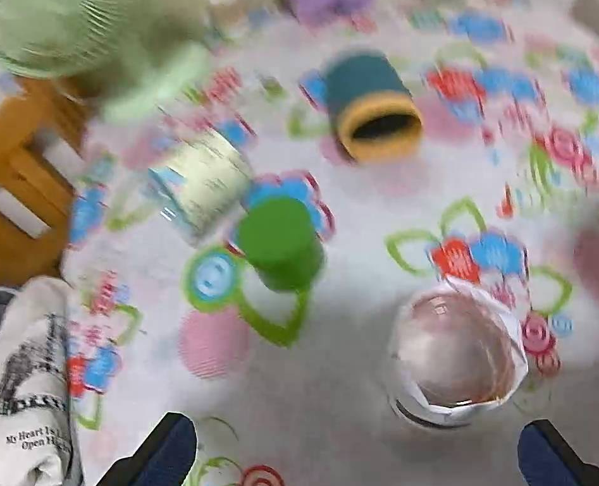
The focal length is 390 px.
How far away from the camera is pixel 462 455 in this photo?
189 millimetres

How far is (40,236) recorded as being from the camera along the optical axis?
0.716 metres

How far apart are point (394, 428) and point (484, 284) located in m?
0.115

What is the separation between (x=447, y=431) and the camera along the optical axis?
200 mm

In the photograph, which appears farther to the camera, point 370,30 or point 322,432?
point 370,30

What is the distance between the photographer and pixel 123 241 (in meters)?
0.356

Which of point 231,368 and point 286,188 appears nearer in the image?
point 231,368

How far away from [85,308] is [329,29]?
449 mm

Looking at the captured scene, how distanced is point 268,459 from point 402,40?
466mm

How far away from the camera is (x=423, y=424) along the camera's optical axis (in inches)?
8.10

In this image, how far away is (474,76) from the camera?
0.362m

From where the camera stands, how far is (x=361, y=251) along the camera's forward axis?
0.281m

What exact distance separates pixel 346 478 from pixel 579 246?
235mm

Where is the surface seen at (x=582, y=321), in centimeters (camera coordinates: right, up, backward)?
(19.0, -4.7, -20.9)

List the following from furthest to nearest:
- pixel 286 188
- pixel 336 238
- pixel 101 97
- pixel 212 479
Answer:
pixel 101 97
pixel 286 188
pixel 336 238
pixel 212 479

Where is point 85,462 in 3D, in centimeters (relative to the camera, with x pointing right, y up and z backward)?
(-18.4, -16.7, -24.6)

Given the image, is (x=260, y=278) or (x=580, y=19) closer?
(x=260, y=278)

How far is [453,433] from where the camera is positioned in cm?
19.8

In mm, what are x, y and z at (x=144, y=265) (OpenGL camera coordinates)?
(-140, -16, -331)

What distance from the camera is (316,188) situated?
323 mm

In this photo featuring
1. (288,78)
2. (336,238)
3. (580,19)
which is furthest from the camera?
(580,19)

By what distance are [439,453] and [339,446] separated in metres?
0.062

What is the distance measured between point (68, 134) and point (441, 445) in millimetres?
681
